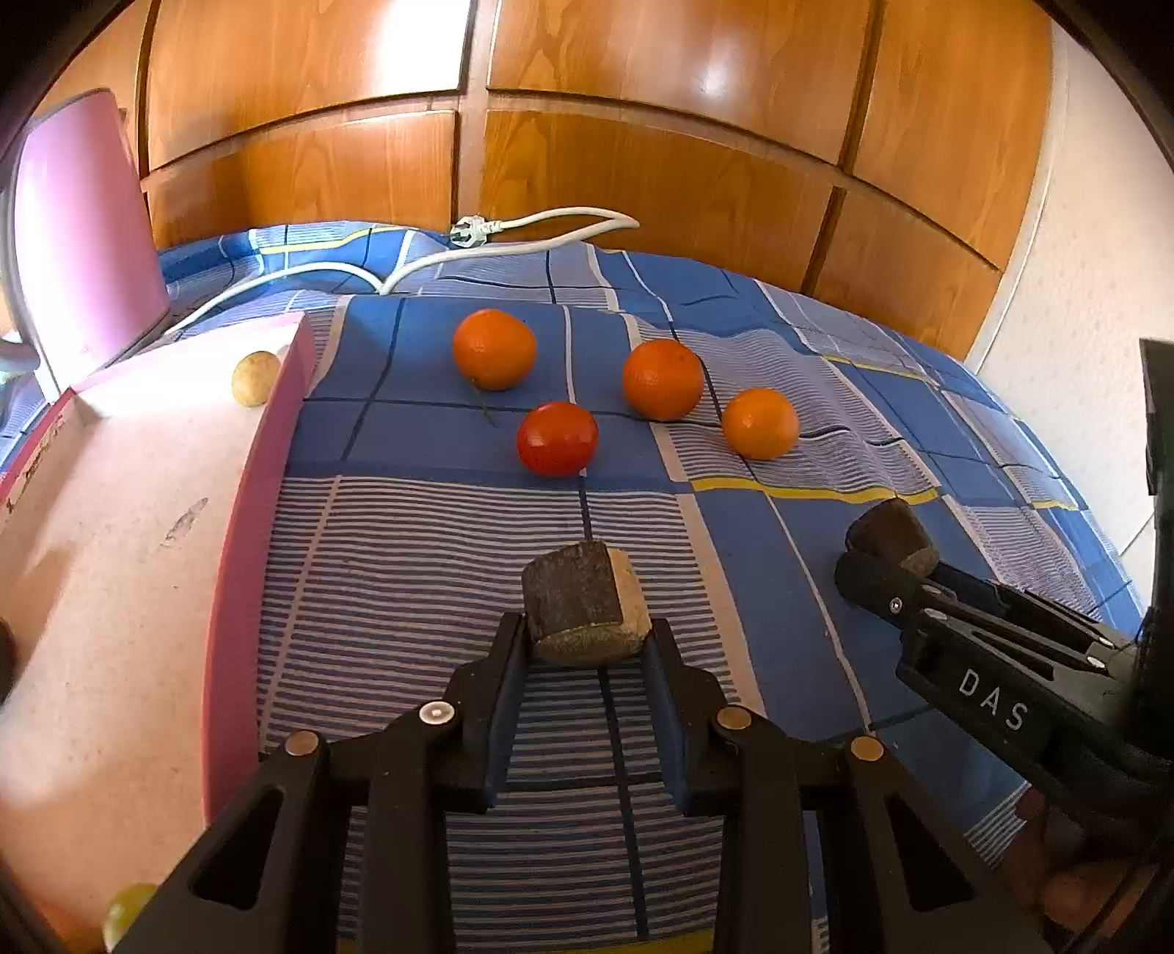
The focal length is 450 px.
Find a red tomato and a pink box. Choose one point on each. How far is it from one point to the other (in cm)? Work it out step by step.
Red tomato: at (556, 439), depth: about 15.8 cm
Pink box: at (250, 514), depth: about 10.6 cm
Difference in the image plane: about 9.2 cm
Depth difference = 15.8 - 10.6 = 5.2 cm
Total distance = sqrt(difference in the image plane^2 + depth difference^2) = sqrt(9.2^2 + 5.2^2) = 10.6 cm
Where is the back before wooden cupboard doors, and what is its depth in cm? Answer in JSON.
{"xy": [661, 147], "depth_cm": 31.6}
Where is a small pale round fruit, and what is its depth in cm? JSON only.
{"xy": [255, 379], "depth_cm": 15.8}
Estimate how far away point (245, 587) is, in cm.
9.6
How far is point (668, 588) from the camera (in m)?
0.142
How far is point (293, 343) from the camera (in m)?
0.157
